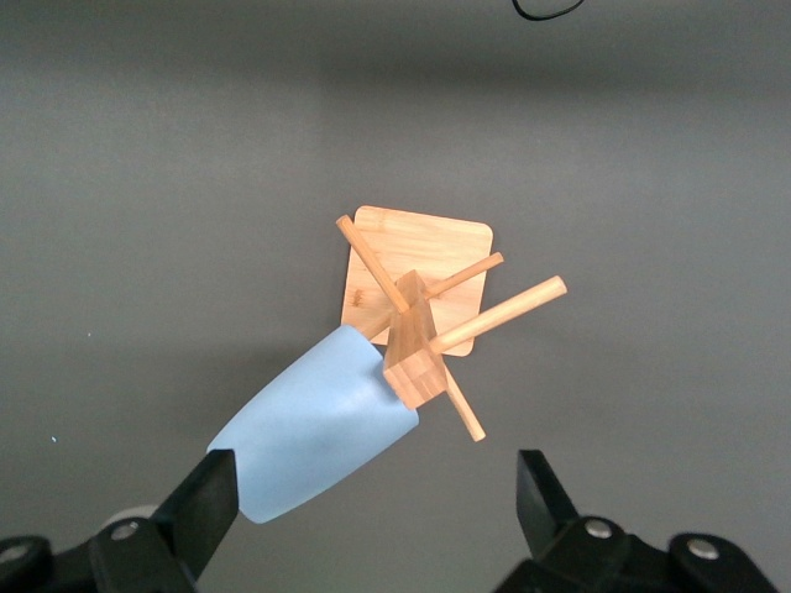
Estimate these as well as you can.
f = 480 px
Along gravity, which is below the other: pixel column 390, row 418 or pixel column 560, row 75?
Pixel column 560, row 75.

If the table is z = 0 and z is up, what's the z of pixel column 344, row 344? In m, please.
0.309 m.

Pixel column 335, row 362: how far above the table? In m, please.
0.319 m.

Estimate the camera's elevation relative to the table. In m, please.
0.581 m.

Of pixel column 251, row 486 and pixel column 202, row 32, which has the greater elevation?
Pixel column 251, row 486.

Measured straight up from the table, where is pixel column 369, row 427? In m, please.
0.335 m.

